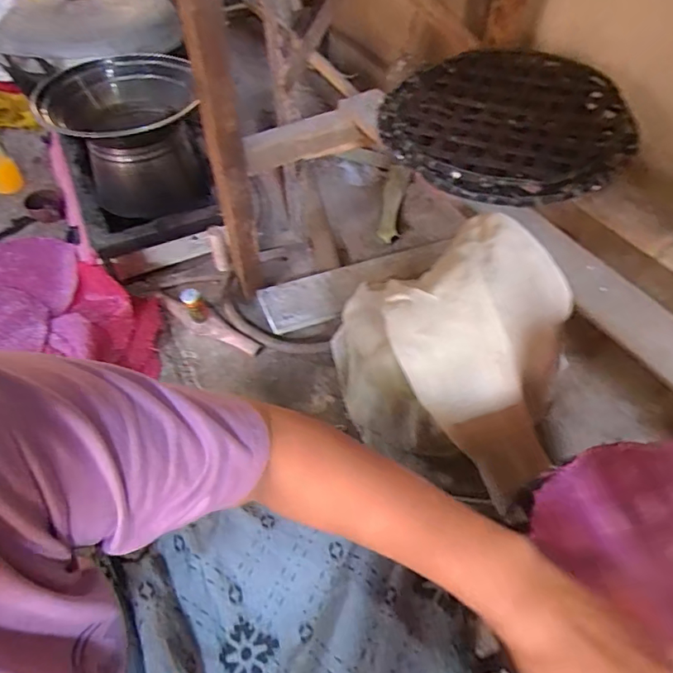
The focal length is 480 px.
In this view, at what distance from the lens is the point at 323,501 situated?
13.40 inches

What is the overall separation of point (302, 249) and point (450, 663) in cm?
95.6

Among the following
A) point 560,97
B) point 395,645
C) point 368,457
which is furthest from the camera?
point 560,97

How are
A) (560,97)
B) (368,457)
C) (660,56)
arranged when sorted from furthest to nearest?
(660,56) → (560,97) → (368,457)

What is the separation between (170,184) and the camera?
3.358 ft

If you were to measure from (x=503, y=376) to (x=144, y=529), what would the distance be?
0.409 meters

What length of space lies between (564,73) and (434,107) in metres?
0.247

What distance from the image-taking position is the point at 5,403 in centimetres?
19.3

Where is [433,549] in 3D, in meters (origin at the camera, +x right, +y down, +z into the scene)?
(0.062, 0.137, 0.311)

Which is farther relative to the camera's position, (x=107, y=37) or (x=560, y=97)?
(x=107, y=37)

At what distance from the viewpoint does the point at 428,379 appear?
0.573m

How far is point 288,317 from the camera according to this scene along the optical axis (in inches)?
40.16

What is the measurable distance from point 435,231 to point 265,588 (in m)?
1.029

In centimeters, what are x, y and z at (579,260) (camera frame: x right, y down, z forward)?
(34.2, -10.8, 68.1)

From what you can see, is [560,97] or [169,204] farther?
[169,204]

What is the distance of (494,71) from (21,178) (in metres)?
1.234

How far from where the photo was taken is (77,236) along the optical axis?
3.818ft

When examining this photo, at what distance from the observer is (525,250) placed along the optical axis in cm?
57.4

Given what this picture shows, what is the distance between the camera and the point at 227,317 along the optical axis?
1019 millimetres

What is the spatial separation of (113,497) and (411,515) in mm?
183

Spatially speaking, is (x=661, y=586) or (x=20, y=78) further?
(x=20, y=78)

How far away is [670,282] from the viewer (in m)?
1.013

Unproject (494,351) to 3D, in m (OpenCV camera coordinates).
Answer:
(0.178, 0.017, 0.542)
